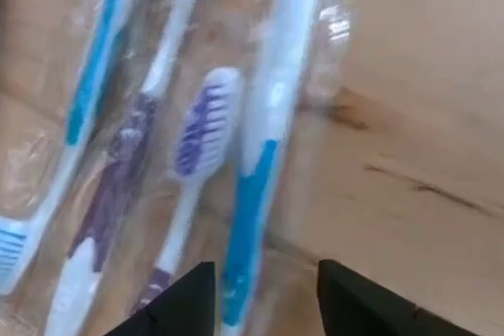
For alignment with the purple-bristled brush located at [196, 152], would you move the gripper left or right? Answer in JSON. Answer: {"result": "left"}
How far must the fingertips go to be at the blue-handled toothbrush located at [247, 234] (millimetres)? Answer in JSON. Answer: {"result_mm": 14}
